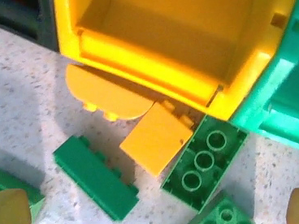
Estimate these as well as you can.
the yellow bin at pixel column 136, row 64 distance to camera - 20.0 cm
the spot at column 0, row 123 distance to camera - 25.5 cm
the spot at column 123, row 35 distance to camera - 23.3 cm
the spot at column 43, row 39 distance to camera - 20.9 cm
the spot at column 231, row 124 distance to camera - 21.3 cm
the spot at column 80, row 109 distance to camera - 24.7 cm
